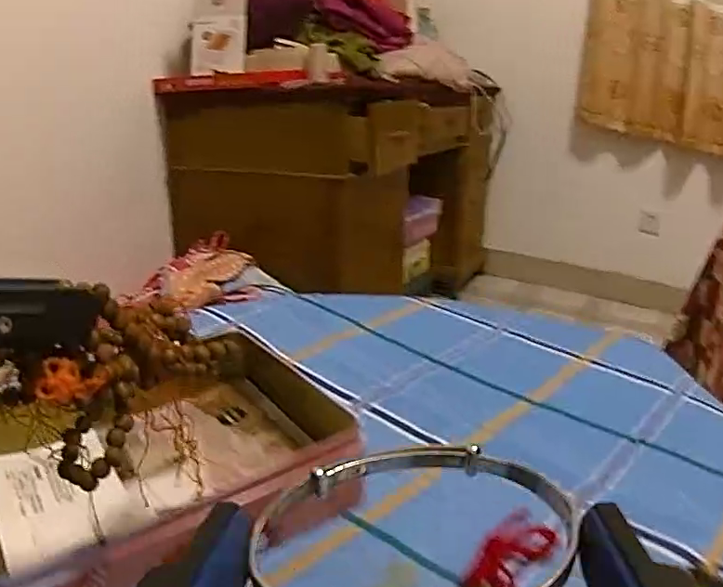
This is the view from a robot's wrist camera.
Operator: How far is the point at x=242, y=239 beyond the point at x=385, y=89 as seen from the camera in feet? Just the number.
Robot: 0.6
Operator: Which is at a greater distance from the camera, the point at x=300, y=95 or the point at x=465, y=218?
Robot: point at x=465, y=218
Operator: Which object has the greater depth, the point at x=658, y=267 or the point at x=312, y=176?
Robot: point at x=658, y=267
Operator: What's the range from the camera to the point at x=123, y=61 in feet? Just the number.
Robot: 4.2
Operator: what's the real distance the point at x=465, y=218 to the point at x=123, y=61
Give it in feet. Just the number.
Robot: 4.3
